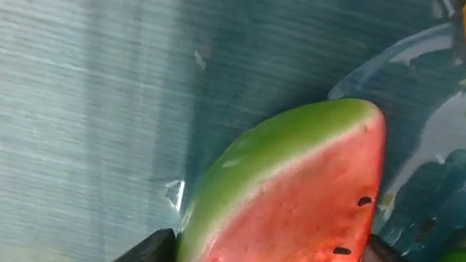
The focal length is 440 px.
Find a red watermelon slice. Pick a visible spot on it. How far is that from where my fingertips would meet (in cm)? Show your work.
Where the fingertips would meet: at (268, 241), depth ≈ 14.9 cm
Red watermelon slice: at (273, 236), depth ≈ 11.7 cm
Ahead = object depth - fingertip depth = 11.7 - 14.9 = -3.2 cm
Right of the fingertips ≈ 0.2 cm
Down from the fingertips ≈ -0.5 cm
Distance = sqrt(ahead^2 + right^2 + down^2) = sqrt((-3.2)^2 + 0.2^2 + (-0.5)^2) = 3.2 cm
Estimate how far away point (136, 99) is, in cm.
13.3
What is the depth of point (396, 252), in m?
0.120
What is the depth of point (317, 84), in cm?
12.1
